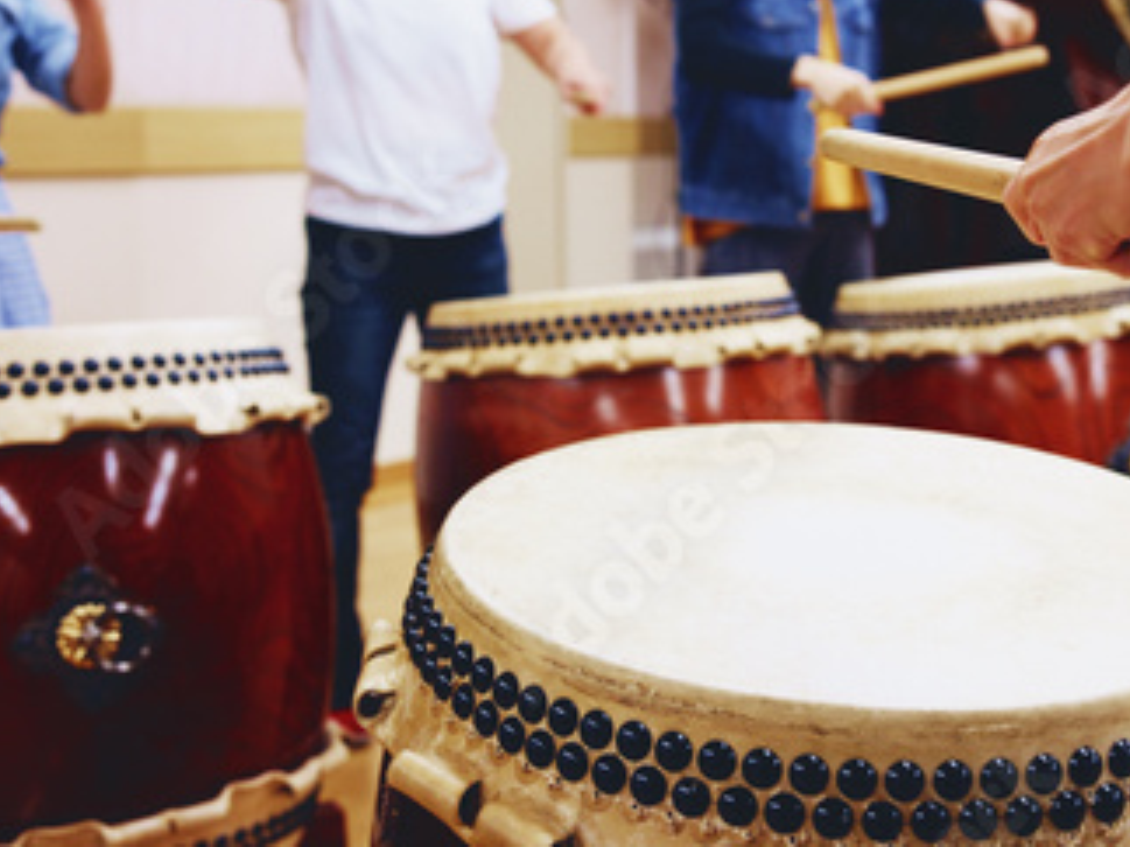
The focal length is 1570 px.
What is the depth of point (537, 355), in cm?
183.8
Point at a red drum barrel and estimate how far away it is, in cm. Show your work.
Location: (603, 372)
Endpoints: (421, 411), (816, 327)
Apparent size = sqrt((816 - 421)^2 + (411 - 327)^2) = 404 px
Real size ≈ 47.9 cm
Depth = focal length * real size / apparent size = 1570 * 47.9 / 404 = 186.1 cm
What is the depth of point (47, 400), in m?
1.50
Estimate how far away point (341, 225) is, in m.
2.25
